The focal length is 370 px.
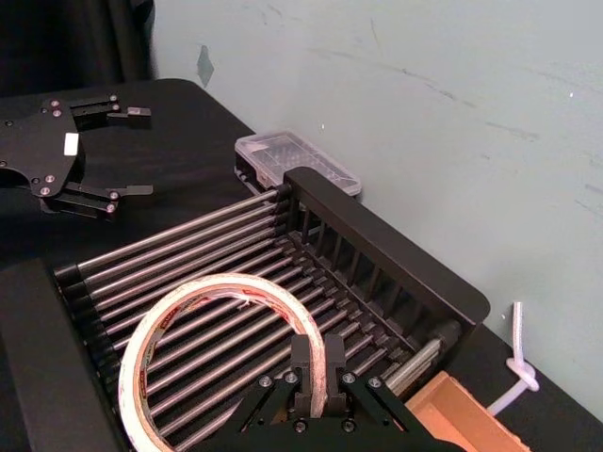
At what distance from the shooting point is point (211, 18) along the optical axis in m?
0.611

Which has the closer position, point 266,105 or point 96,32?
point 266,105

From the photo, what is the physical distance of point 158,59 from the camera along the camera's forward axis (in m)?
0.895

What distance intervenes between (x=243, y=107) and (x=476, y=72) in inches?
16.54

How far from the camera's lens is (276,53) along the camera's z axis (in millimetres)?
498

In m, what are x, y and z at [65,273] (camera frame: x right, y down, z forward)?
(-0.169, 0.030, 0.260)

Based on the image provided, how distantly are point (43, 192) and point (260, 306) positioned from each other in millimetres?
186

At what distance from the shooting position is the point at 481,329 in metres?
0.351

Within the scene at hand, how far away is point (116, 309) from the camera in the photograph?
1.028ft

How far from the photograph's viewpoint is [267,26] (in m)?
0.496

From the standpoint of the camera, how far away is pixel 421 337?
0.300 metres

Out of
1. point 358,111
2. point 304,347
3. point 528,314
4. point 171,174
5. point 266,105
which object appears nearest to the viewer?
point 304,347

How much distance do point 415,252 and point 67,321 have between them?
24.5 cm

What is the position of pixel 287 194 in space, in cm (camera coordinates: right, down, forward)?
(-1.6, -3.7, 36.9)

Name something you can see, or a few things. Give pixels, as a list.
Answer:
- white tape [219,285]

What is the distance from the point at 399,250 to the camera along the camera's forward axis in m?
0.296

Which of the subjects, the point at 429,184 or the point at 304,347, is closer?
the point at 304,347

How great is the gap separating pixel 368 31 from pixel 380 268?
0.236 m
